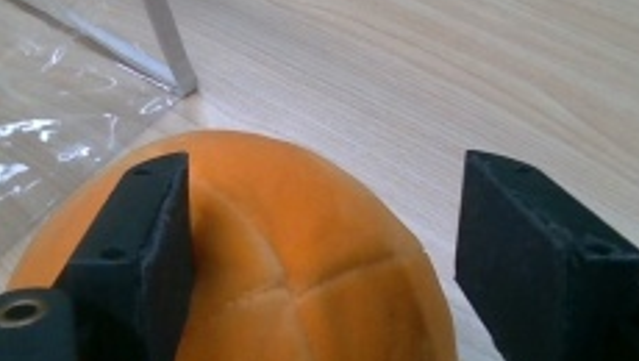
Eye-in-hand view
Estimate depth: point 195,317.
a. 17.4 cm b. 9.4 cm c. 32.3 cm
b
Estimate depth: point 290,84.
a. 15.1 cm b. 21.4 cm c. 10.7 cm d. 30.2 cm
d
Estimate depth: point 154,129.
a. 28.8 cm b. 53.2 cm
a
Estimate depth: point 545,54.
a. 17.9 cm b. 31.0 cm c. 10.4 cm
b
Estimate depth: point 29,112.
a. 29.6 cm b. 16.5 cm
a
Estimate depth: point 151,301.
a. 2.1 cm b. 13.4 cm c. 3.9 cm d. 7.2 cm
d
